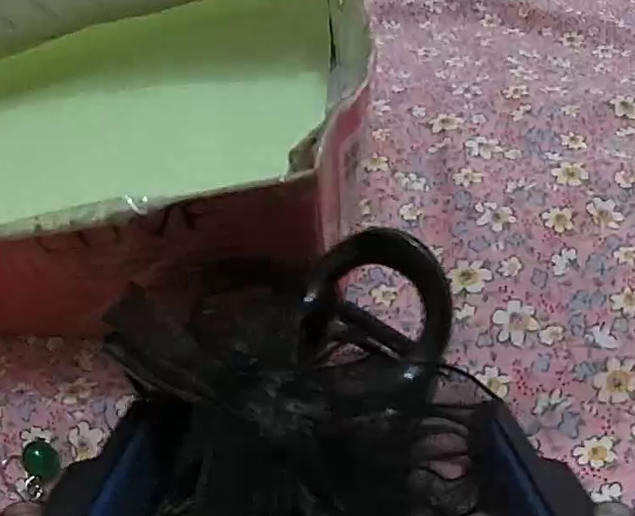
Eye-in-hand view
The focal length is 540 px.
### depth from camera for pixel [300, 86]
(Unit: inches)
8.4 inches.

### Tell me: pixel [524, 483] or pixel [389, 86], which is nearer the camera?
Pixel [524, 483].

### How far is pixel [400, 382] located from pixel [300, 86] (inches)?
6.1 inches.

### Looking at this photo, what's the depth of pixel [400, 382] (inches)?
3.5 inches.

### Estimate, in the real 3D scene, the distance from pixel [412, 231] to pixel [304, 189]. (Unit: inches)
2.3 inches.

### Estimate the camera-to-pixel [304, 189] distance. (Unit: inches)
4.1 inches.

